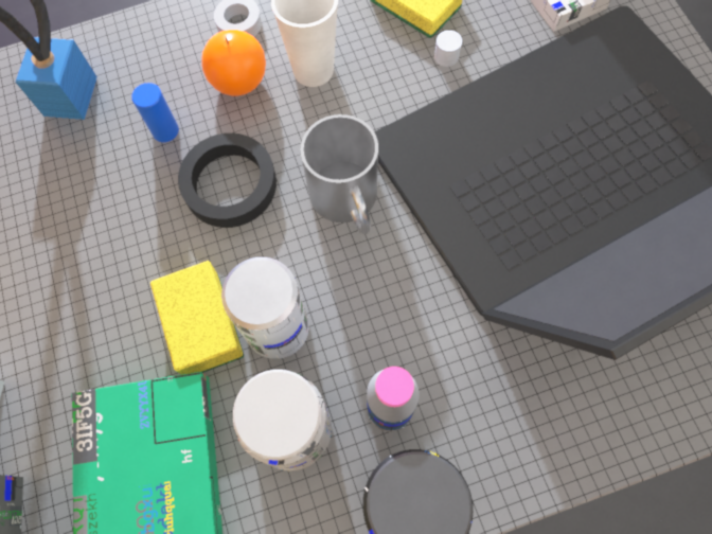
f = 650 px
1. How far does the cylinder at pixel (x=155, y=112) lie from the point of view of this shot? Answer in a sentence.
The cylinder at pixel (x=155, y=112) is at a depth of 69.0 centimeters.
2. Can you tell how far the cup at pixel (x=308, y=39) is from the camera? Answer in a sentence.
From where the picture was taken, the cup at pixel (x=308, y=39) is about 67.7 centimeters away.
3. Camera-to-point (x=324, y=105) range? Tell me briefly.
Along the camera's viewing axis, point (x=324, y=105) is 75.7 centimeters out.
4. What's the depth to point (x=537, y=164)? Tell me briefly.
The distance between the lens and point (x=537, y=164) is 70.9 centimeters.
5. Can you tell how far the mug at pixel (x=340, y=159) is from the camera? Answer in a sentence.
The estimated depth of the mug at pixel (x=340, y=159) from the camera is 72.0 centimeters.
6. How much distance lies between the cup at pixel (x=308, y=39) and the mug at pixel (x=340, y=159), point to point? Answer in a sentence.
In the real scene, the cup at pixel (x=308, y=39) and the mug at pixel (x=340, y=159) are separated by 13.0 centimeters, point to point.
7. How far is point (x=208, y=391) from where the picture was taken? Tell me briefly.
The distance between the lens and point (x=208, y=391) is 63.2 centimeters.
